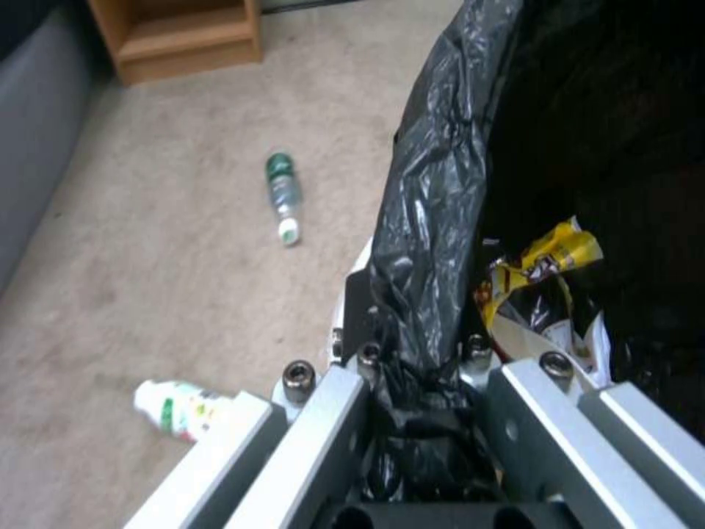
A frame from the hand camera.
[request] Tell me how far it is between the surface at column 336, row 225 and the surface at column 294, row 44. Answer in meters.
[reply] I get 0.653m.
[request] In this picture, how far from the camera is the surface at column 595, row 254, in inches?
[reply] 8.9in, roughly.
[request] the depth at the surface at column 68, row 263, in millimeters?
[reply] 647mm.
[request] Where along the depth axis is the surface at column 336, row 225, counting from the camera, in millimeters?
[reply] About 649mm.
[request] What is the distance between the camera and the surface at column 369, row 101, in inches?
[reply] It's roughly 34.5in from the lens.
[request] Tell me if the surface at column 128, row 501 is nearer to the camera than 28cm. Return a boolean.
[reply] false
